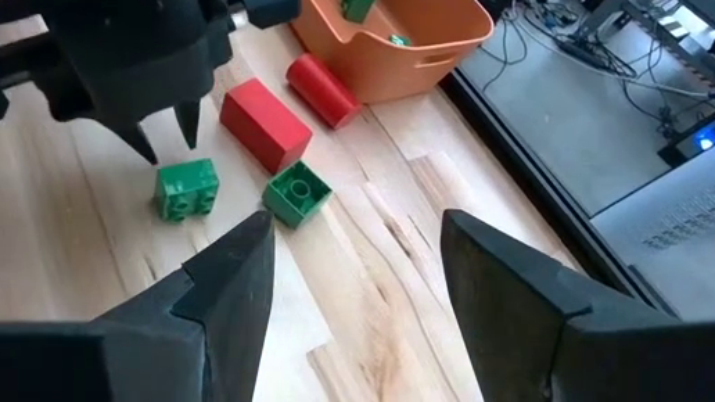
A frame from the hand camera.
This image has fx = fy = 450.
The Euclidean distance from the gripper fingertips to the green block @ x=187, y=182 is 6.8 inches.
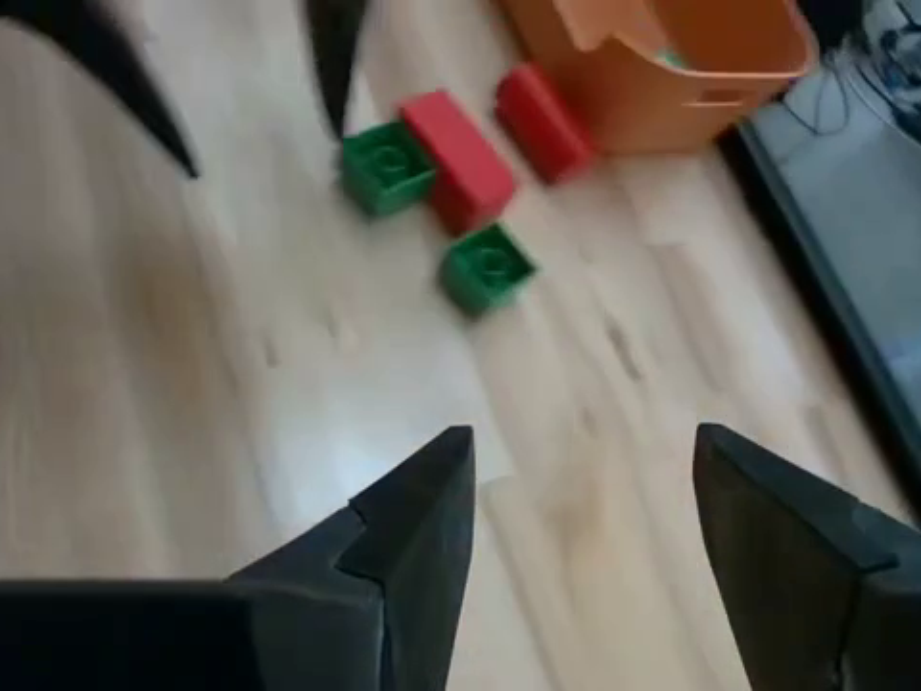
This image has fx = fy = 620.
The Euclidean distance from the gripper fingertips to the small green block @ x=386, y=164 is 8.4 inches.
